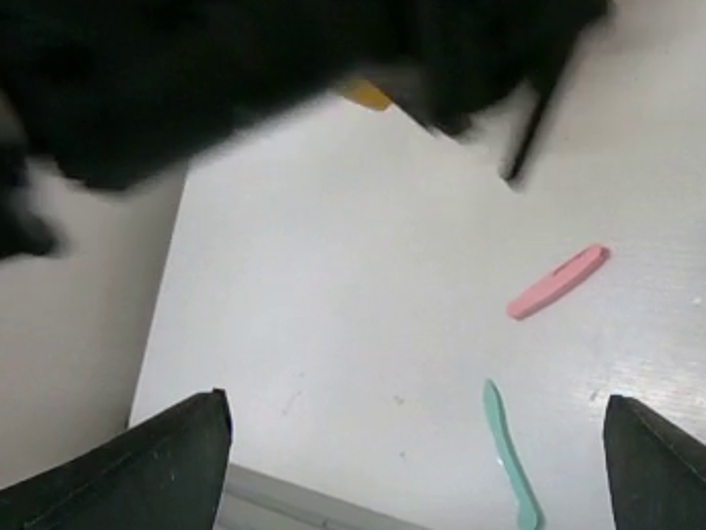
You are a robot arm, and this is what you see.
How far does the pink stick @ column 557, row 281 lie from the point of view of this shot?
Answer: 51.1 cm.
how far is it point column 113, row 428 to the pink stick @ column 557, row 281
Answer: 60.5 cm.
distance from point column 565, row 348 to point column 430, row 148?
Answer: 21.4 cm.
